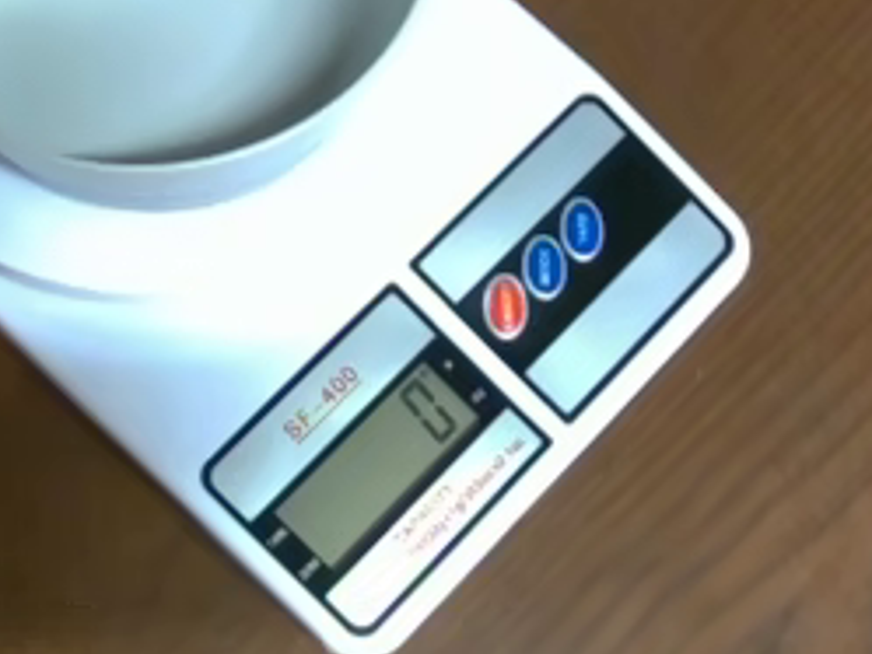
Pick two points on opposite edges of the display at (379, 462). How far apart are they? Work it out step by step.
Actual size ≈ 5.2 cm
Endpoints: (303, 541), (452, 388)
Size in the image = √((452 − 303)² + (541 − 388)²) = 214 px
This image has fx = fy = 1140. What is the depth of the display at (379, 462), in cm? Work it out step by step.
Depth = focal length × actual size / size in the image = 1140 × 5.2 / 214 = 27.7 cm
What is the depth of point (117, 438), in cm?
26.7
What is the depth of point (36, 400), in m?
0.288
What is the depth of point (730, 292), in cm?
28.9
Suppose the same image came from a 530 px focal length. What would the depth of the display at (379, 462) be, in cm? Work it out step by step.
Depth = focal length × actual size / size in the image = 530 × 5.2 / 214 = 12.9 cm
